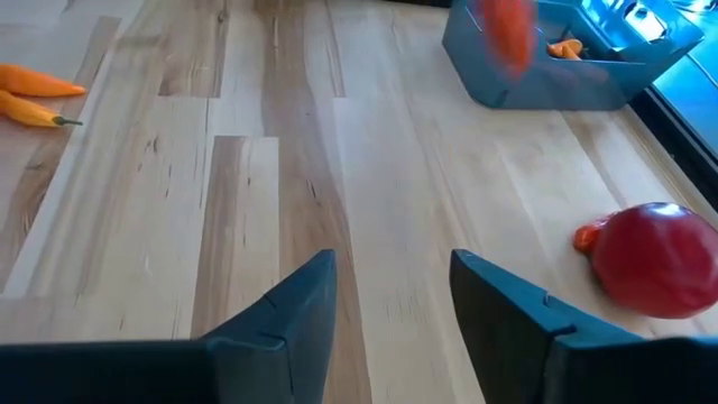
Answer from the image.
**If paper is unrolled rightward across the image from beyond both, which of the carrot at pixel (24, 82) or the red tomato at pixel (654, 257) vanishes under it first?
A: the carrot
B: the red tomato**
A

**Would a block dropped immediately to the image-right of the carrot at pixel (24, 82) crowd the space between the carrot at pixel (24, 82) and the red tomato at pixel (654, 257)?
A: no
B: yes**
B

